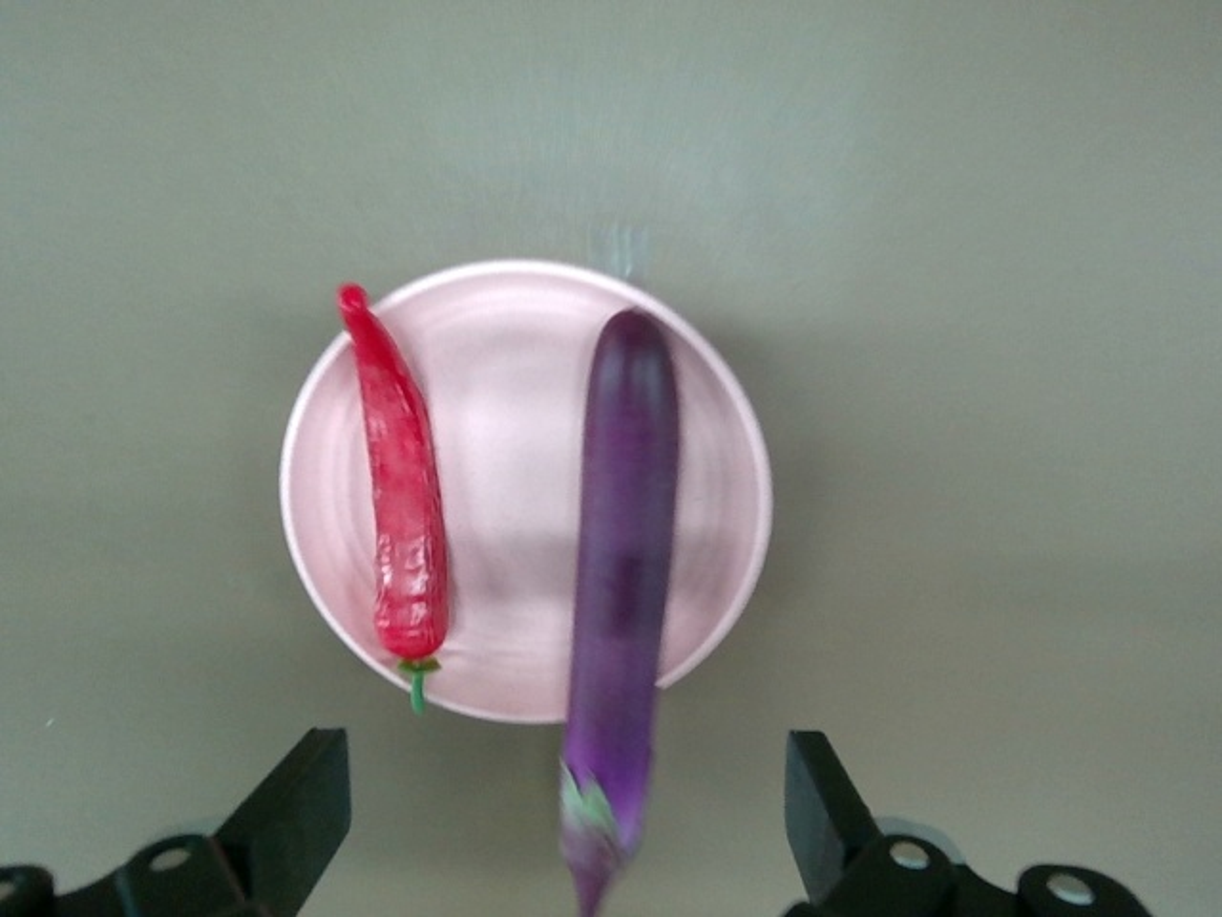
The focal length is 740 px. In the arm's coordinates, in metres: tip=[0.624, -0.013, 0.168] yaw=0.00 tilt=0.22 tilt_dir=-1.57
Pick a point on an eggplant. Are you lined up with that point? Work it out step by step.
Eggplant: at (621, 553)
Where the gripper would land: (589, 521)
Error right in the picture ≈ 0.012 m
Error up in the picture ≈ -0.012 m
Picture right, in the arm's axes = (cos(yaw), sin(yaw)) = (cos(0.00), sin(0.00)) = (1.000, 0.000)
Picture up, in the arm's axes = (-sin(yaw), cos(yaw)) = (0.000, 1.000)
Move = error right · picture right + error up · picture up = 0.012 · (1.000, 0.000) + (-0.012) · (0.000, 1.000) = (0.012, -0.012) m
Goal = tip + move = (0.624, -0.013) + (0.012, -0.012) = (0.636, -0.025) m
Length of the move = √(0.012² + (-0.012)²) = 0.017 m
Lined up (within 0.02 m)? 0.017 < 0.02, so yes
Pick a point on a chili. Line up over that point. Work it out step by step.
Chili: at (403, 509)
Where the gripper would land: (589, 521)
Error right in the picture ≈ -0.079 m
Error up in the picture ≈ 0.000 m
Picture right, in the arm's axes = (cos(yaw), sin(yaw)) = (cos(0.00), sin(0.00)) = (1.000, 0.000)
Picture up, in the arm's axes = (-sin(yaw), cos(yaw)) = (0.000, 1.000)
Move = error right · picture right + error up · picture up = -0.079 · (1.000, 0.000) + 0.000 · (0.000, 1.000) = (-0.079, 0.000) m
Goal = tip + move = (0.624, -0.013) + (-0.079, 0.000) = (0.545, -0.013) m
Length of the move = √((-0.079)² + 0.000²) = 0.079 m
Lined up already (within 0.02 m)? 0.079 ≥ 0.02, so no
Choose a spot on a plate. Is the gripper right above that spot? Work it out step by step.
Plate: at (508, 411)
Where the gripper would land: (589, 521)
Error right in the picture ≈ -0.035 m
Error up in the picture ≈ 0.035 m
Picture right, in the arm's axes = (cos(yaw), sin(yaw)) = (cos(0.00), sin(0.00)) = (1.000, 0.000)
Picture up, in the arm's axes = (-sin(yaw), cos(yaw)) = (0.000, 1.000)
Move = error right · picture right + error up · picture up = -0.035 · (1.000, 0.000) + 0.035 · (0.000, 1.000) = (-0.035, 0.035) m
Goal = tip + move = (0.624, -0.013) + (-0.035, 0.035) = (0.589, 0.022) m
Length of the move = √((-0.035)² + 0.035²) = 0.049 m
Lined up (within 0.02 m)? 0.049 ≥ 0.02, so no
